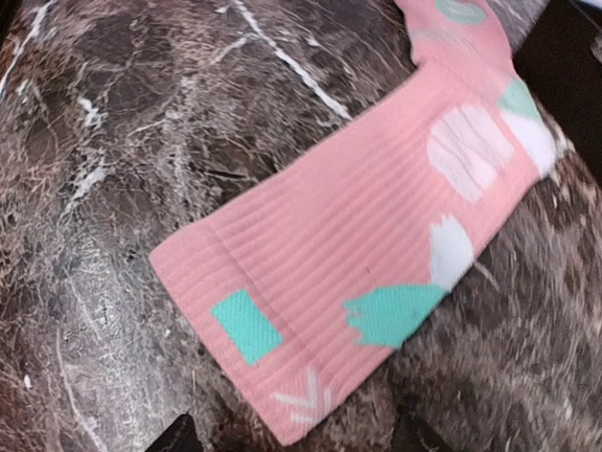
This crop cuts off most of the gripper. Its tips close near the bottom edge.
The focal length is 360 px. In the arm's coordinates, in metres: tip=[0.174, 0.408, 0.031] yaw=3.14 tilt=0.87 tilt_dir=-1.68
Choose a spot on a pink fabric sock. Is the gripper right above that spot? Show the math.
Pink fabric sock: pixel (309, 277)
Going straight down, the gripper lands at: (291, 430)
Offset right in the image ≈ 0.006 m
Offset up in the image ≈ 0.053 m
Image right, in the arm's axes = (cos(yaw), sin(yaw)) = (cos(3.14), sin(3.14)) = (-1.000, 0.002)
Image up, in the arm's axes = (-sin(yaw), cos(yaw)) = (-0.002, -1.000)
Move = offset right * image right + offset up * image up = 0.006 * (-1.000, 0.002) + 0.053 * (-0.002, -1.000) = (-0.006, -0.053) m
New position = tip + move = (0.174, 0.408) + (-0.006, -0.053) = (0.168, 0.355) m
Length of the move = sqrt((-0.006)^2 + (-0.053)^2) = 0.053 m
Lined up (within 0.02 m)? 0.053 >= 0.02, so no
